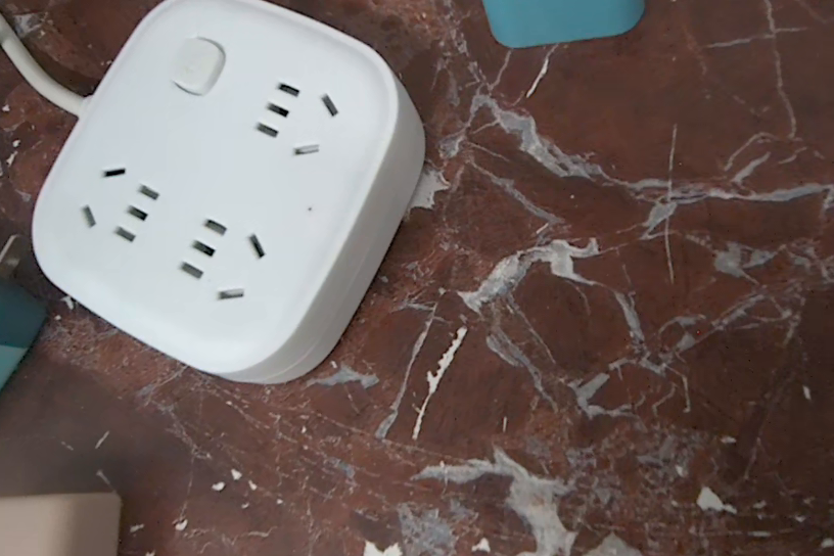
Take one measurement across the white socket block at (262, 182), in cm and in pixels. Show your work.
Real size ≈ 11.6 cm
Endpoints: (35, 204), (423, 167)
Size in pixels = √((423 − 35)² + (204 − 167)²) = 390 px
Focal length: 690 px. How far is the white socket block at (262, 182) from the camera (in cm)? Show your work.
Distance from the camera = focal length × real size / size in pixels = 690 × 11.6 / 390 = 20.5 cm
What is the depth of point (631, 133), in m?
0.210
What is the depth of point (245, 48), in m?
0.207
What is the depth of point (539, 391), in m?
0.195
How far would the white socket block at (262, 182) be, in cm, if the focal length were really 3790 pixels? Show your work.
Distance from the camera = focal length × real size / size in pixels = 3790 × 11.6 / 390 = 112.7 cm
